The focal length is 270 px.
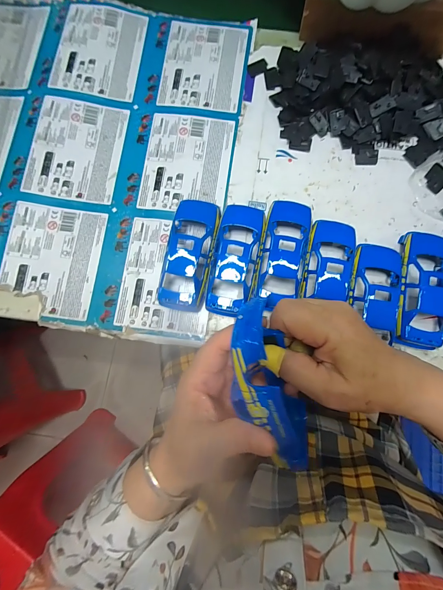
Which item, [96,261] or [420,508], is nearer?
[420,508]

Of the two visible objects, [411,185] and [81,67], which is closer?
[411,185]

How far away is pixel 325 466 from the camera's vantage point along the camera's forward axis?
9.37 inches

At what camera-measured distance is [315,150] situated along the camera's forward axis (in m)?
0.328

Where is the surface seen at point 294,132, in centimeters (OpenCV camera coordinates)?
(9.2, -20.2, 32.0)

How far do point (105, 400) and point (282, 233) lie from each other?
3.264 ft

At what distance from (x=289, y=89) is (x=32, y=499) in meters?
0.956

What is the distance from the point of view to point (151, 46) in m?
0.368

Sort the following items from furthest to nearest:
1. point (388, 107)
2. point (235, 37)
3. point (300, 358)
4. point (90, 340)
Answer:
1. point (90, 340)
2. point (235, 37)
3. point (388, 107)
4. point (300, 358)

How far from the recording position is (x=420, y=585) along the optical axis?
0.149 meters

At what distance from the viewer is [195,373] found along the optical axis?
0.680 ft

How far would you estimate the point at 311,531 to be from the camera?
19.2 centimetres

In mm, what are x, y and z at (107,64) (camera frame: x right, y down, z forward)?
(-152, -313, 364)

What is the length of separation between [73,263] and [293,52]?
1.305ft

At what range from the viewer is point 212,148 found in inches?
13.54

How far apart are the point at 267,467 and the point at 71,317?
266 millimetres

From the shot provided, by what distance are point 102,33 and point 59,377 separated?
1045 millimetres

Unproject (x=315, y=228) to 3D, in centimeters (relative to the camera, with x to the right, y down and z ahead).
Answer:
(10.9, -7.7, 30.0)

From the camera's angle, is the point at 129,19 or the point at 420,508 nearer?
the point at 420,508

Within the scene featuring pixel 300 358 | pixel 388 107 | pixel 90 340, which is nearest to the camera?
pixel 300 358

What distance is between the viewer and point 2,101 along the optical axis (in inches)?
14.87

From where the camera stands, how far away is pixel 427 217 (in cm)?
30.7

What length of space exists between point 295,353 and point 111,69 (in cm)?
43.8
